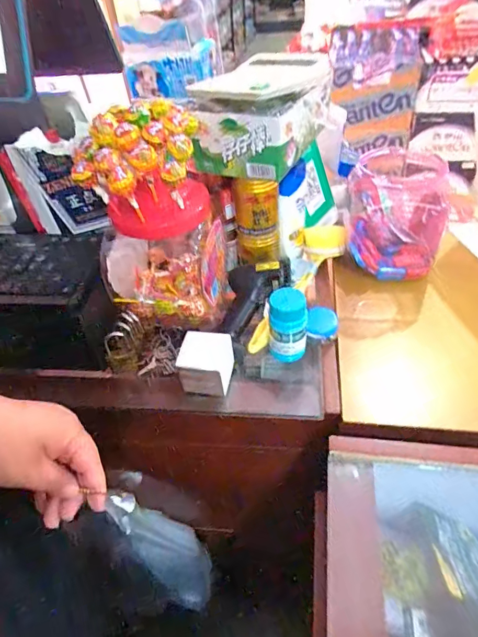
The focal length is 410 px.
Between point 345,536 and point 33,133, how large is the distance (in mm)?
571

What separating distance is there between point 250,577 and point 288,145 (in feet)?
2.203

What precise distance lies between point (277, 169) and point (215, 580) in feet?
2.153

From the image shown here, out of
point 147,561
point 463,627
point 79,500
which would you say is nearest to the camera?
point 79,500

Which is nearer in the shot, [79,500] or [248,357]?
[79,500]

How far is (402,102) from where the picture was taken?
214.8 centimetres

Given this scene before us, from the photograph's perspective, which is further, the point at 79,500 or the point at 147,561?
the point at 147,561

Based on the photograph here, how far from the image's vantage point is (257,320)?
57.5 centimetres

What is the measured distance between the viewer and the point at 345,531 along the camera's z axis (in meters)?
0.410

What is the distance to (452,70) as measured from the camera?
204.0 cm

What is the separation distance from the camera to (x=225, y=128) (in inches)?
19.99

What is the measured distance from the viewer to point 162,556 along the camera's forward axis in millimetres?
689

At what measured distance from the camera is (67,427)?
13.90 inches

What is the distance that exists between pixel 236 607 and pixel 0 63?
815 mm

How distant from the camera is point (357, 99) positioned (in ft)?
6.973

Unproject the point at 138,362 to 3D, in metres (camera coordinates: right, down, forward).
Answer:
(-0.135, 0.059, 0.557)

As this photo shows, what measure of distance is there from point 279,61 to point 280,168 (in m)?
0.168

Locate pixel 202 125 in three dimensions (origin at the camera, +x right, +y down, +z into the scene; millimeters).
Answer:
(-46, -244, 522)

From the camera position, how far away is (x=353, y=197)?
2.069 ft

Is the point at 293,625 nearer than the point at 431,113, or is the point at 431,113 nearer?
the point at 293,625

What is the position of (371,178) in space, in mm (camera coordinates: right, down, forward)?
(195, -205, 608)

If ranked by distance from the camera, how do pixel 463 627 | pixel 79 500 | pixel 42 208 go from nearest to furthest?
pixel 79 500, pixel 463 627, pixel 42 208
